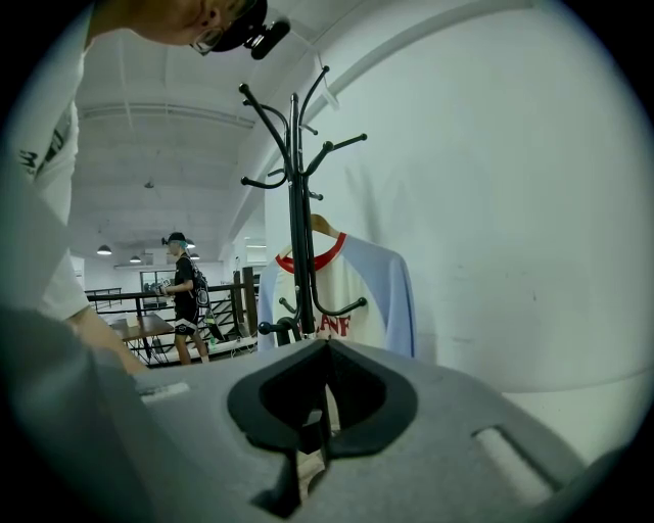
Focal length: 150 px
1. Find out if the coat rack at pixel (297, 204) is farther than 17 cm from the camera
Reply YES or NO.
YES
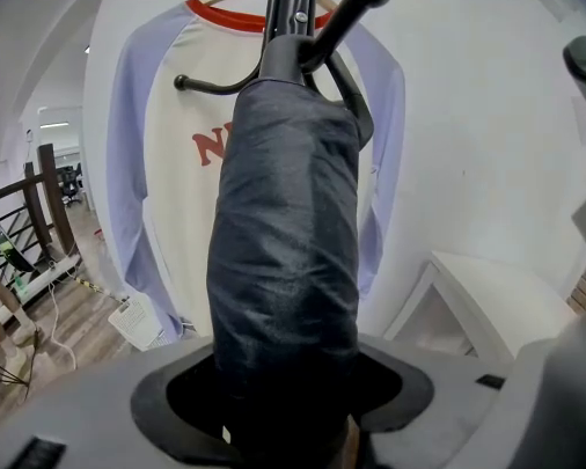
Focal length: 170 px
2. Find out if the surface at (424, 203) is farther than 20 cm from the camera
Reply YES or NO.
YES
